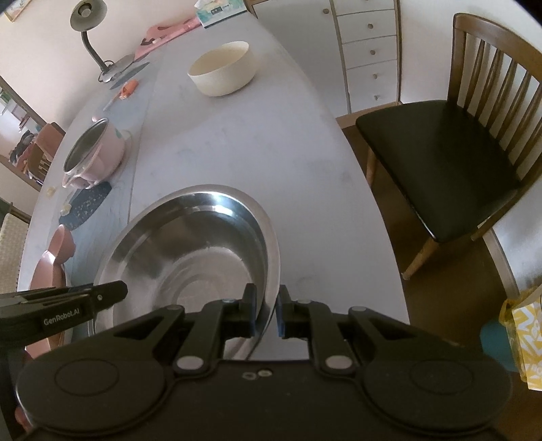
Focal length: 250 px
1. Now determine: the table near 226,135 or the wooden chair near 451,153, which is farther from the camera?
the wooden chair
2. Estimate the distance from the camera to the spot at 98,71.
87.8 cm
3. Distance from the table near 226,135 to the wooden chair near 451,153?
59.7 cm
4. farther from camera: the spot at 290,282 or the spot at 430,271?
the spot at 430,271
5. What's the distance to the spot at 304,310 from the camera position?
9.6 cm
